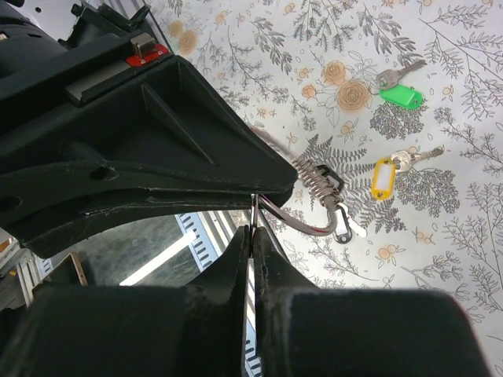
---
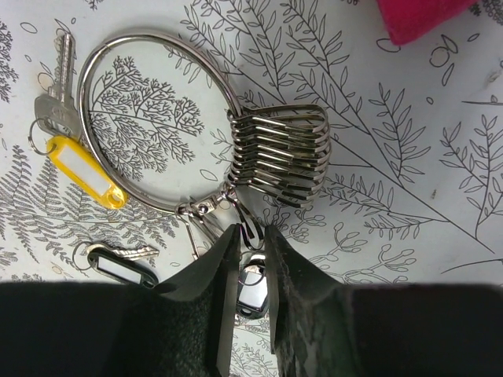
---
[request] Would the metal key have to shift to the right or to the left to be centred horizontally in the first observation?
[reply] Left
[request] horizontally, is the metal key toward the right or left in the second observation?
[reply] Left
